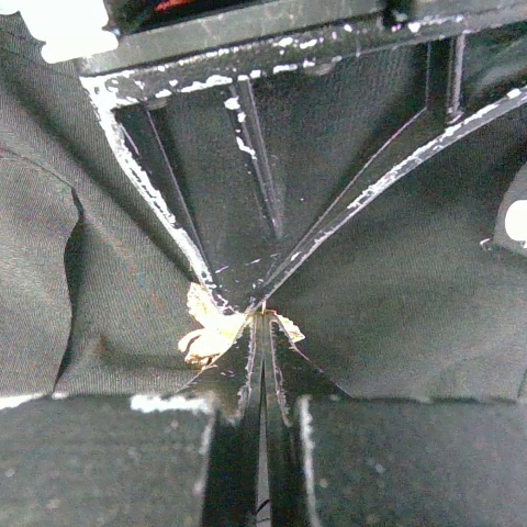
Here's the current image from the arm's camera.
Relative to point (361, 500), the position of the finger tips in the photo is higher.
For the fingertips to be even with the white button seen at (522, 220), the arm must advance 0.9 centimetres.
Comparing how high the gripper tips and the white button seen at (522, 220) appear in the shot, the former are lower.
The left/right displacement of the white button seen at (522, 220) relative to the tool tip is 7.6 centimetres to the right.
